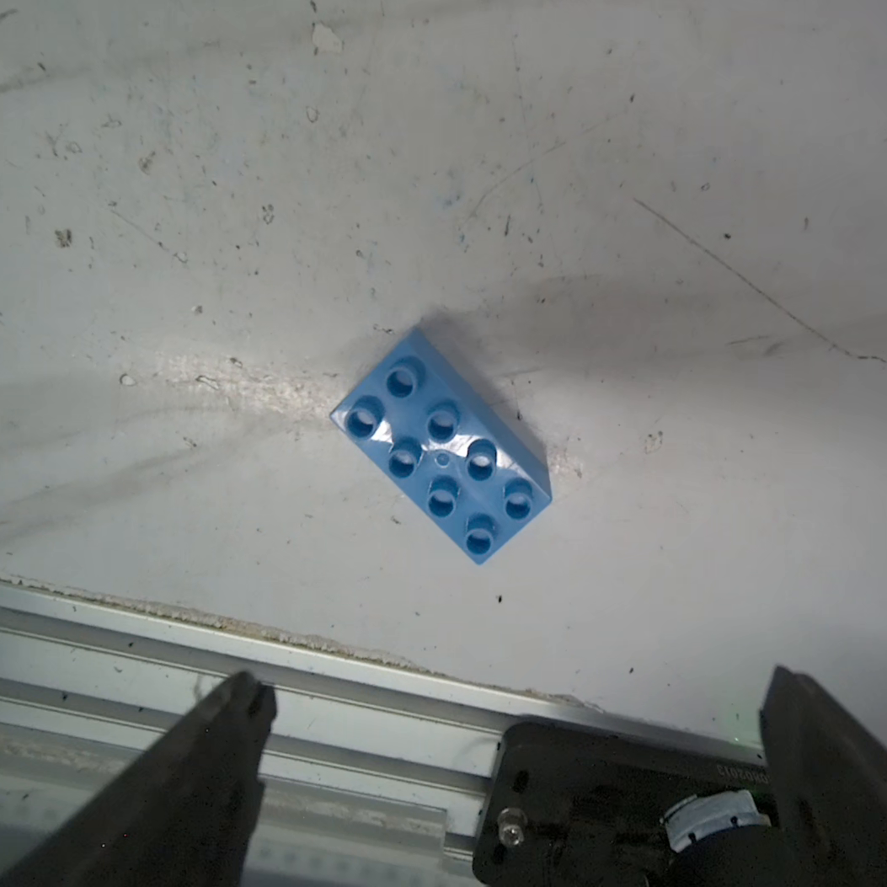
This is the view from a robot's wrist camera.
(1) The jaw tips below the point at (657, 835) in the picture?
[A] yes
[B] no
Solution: B
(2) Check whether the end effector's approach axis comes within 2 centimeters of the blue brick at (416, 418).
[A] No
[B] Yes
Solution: A
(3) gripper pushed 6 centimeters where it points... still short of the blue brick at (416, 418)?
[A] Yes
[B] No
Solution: A
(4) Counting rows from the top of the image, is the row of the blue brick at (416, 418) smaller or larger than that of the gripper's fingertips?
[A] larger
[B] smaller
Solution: B
